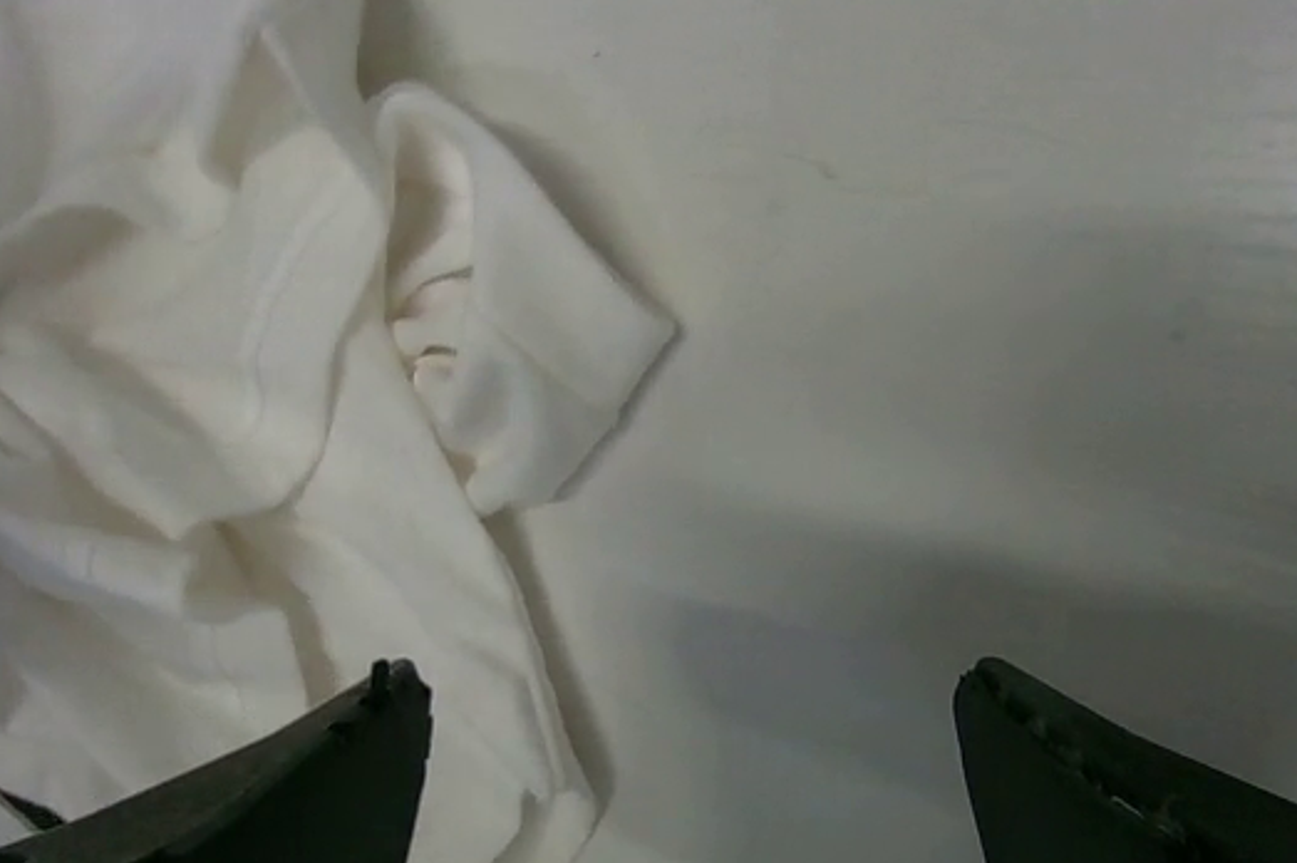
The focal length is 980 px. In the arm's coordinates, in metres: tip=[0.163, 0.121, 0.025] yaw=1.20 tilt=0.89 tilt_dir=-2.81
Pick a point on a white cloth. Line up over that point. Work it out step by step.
White cloth: at (249, 328)
Where the gripper would land: (821, 622)
Error right in the picture ≈ -0.138 m
Error up in the picture ≈ 0.052 m
Picture right, in the arm's axes = (cos(yaw), sin(yaw)) = (cos(1.20), sin(1.20)) = (0.362, 0.932)
Picture up, in the arm's axes = (-sin(yaw), cos(yaw)) = (-0.932, 0.362)
Move = error right × picture right + error up × picture up = -0.138 × (0.362, 0.932) + 0.052 × (-0.932, 0.362) = (-0.098, -0.110) m
New position = tip + move = (0.163, 0.121) + (-0.098, -0.110) = (0.065, 0.011) m
Length of the move = √((-0.098)² + (-0.110)²) = 0.147 m
Lined up already (within 0.02 m)? 0.147 ≥ 0.02, so no
